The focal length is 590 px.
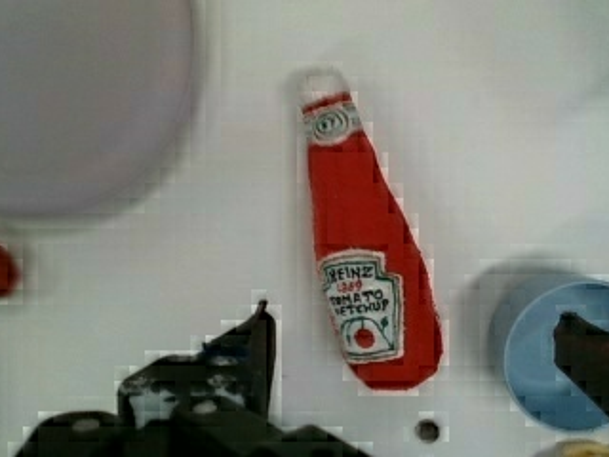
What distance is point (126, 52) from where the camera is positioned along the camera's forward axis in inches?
14.47

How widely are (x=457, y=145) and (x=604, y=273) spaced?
0.428 ft

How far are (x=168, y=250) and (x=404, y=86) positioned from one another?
0.633 ft

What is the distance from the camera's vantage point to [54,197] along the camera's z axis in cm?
38.4

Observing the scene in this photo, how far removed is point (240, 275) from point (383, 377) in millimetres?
115

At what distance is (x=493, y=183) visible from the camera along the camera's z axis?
396 mm

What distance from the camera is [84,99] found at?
1.220ft

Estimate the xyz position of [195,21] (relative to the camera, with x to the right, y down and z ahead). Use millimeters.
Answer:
(-69, -130, 370)

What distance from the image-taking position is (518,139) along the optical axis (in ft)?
1.296

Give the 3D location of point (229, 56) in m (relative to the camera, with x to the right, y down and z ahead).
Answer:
(-0.050, -0.114, 0.387)

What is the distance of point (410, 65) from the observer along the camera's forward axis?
15.48 inches

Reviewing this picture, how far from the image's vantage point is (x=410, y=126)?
395 millimetres

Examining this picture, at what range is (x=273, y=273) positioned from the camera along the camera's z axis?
396mm

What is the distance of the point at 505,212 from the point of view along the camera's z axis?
396 mm

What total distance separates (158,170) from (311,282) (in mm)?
127

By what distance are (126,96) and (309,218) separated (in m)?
0.142

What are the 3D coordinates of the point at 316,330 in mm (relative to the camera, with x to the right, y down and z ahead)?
(8, 69, 398)

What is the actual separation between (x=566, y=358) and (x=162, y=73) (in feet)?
0.981
